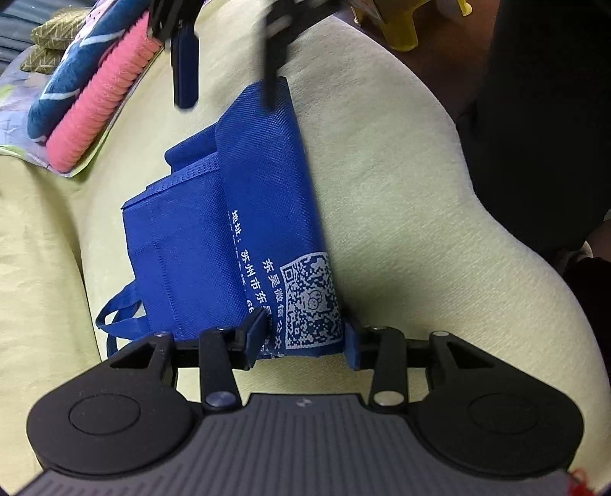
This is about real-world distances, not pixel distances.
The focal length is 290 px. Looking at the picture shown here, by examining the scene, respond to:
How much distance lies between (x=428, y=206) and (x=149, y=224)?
0.665 feet

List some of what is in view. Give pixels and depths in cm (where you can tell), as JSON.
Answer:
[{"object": "pink folded cloth", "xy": [99, 99], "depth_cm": 43.0}, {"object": "shopping bag", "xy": [191, 237]}, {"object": "seat cushion", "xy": [401, 191], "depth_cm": 16.5}]

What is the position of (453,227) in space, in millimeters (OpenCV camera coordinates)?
(83, -14, 149)

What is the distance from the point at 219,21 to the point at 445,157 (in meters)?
0.413

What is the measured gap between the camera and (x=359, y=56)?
19.3 centimetres

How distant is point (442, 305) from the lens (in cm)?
14.4

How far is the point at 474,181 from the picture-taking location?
0.151 m

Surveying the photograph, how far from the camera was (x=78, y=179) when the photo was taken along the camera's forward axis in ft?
1.837

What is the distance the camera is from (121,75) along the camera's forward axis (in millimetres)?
414

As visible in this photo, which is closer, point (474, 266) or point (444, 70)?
point (474, 266)

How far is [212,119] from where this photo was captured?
0.880ft

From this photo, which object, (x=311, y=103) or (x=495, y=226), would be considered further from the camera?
(x=311, y=103)

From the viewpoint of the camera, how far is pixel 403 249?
160 millimetres

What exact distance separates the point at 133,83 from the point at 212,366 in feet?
2.169

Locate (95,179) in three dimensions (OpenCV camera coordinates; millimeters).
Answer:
(-488, -168, 506)

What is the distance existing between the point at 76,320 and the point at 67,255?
0.159 m

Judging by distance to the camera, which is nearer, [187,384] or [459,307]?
[459,307]

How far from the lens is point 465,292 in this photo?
0.140 m
